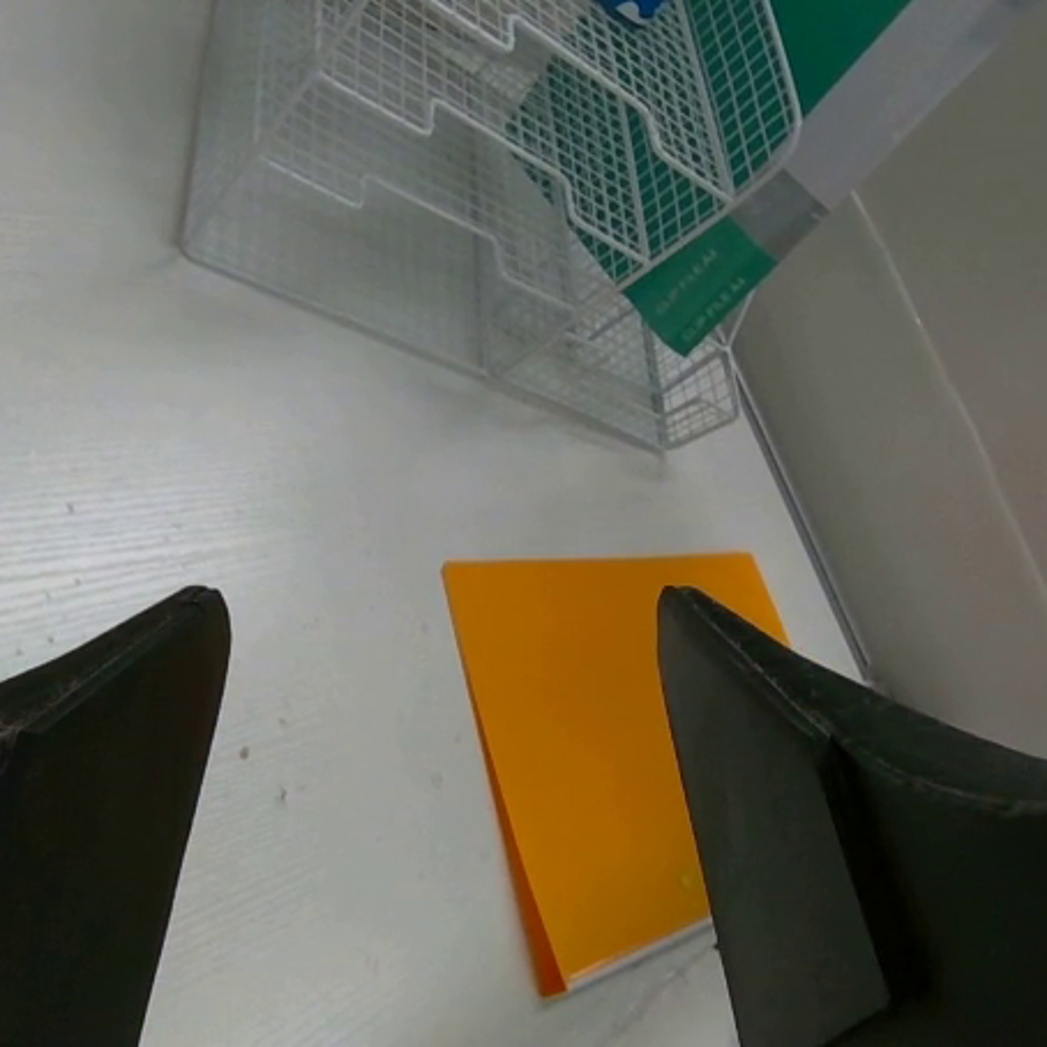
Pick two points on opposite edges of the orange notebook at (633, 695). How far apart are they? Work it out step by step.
True size: about 23.5 cm
Edges: (603, 561), (688, 932)
Apparent size = sqrt((688 - 603)^2 + (932 - 561)^2) = 381 px
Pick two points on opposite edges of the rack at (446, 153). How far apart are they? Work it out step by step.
True size: about 32.8 cm
Edges: (201, 116), (741, 200)
Apparent size = sqrt((741 - 201)^2 + (200 - 116)^2) = 546 px
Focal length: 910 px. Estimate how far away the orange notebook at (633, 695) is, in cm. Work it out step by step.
Distance from the camera = focal length * true size / apparent size = 910 * 23.5 / 381 = 56.1 cm
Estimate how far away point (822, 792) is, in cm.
7.9
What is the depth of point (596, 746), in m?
0.550
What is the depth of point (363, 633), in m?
0.479
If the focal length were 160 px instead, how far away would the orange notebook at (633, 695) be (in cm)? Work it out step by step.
Distance from the camera = focal length * true size / apparent size = 160 * 23.5 / 381 = 9.9 cm
